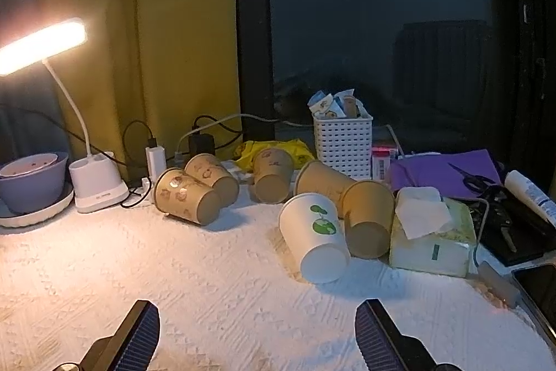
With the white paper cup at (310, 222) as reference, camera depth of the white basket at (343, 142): farther.
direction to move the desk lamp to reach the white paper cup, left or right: right
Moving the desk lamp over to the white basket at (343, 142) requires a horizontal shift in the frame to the right.
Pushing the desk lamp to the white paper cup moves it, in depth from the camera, closer
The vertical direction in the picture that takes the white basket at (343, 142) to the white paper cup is down.
